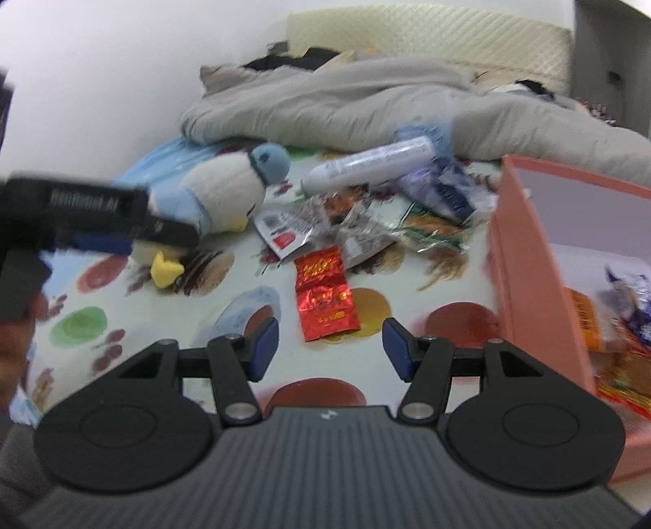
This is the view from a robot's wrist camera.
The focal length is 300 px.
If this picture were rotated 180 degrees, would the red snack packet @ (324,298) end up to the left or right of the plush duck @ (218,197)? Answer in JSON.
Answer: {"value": "left"}
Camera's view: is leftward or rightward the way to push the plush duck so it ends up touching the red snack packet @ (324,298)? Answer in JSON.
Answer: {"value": "rightward"}
